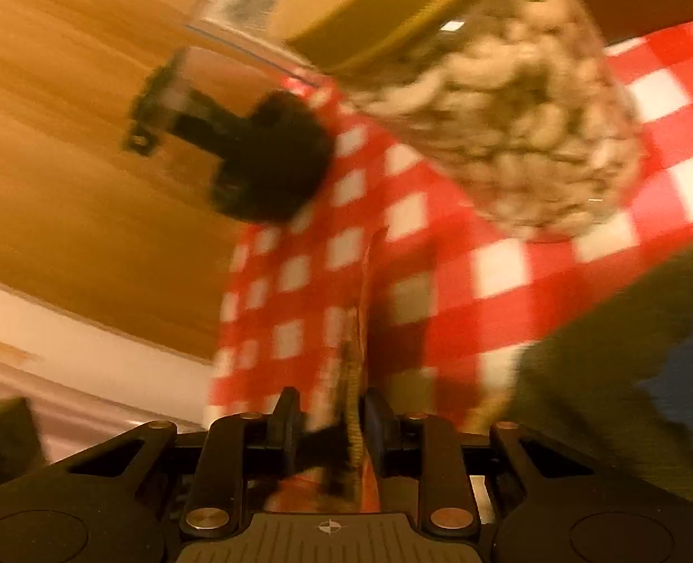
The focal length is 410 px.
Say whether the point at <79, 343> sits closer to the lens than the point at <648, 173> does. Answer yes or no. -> no
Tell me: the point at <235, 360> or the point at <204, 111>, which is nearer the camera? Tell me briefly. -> The nearer one is the point at <204, 111>.
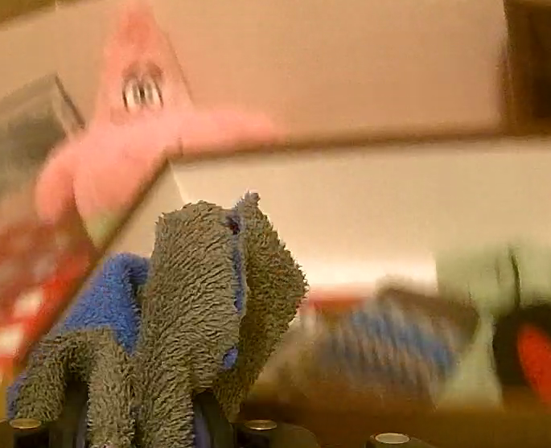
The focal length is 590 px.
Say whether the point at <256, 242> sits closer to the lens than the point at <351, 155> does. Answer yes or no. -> yes
